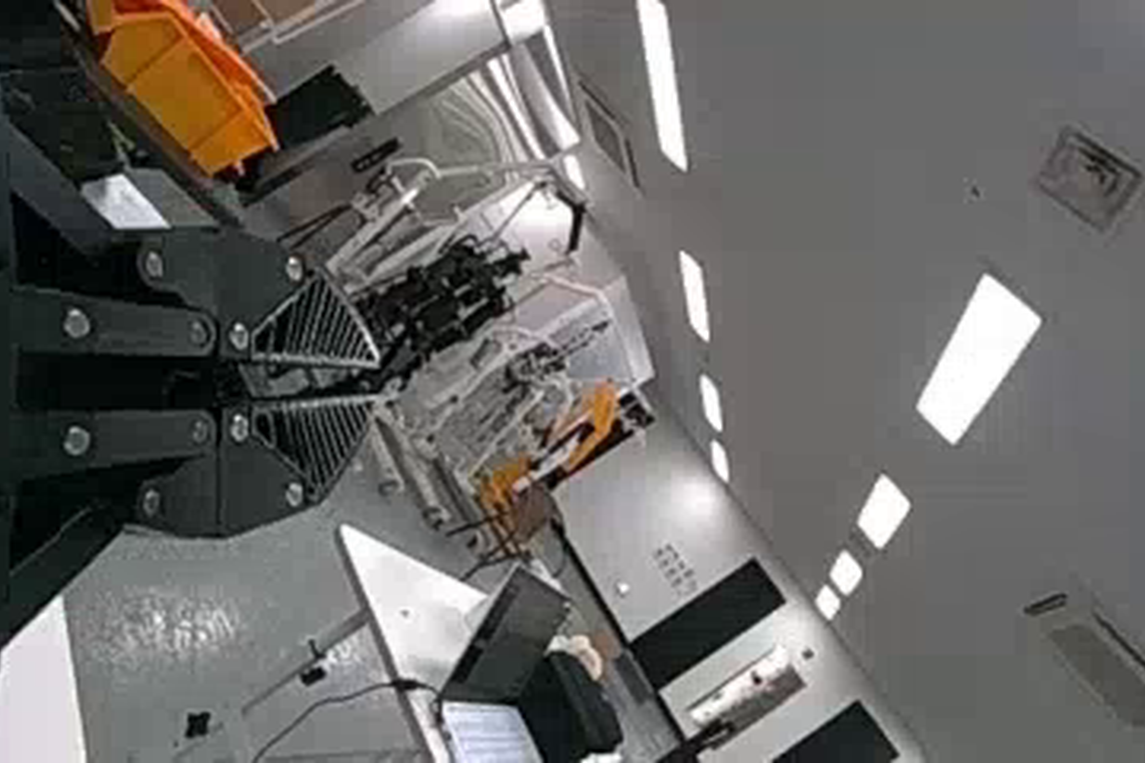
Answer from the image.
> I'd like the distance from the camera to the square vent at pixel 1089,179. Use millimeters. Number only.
2024
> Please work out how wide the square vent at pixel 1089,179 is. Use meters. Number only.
0.260
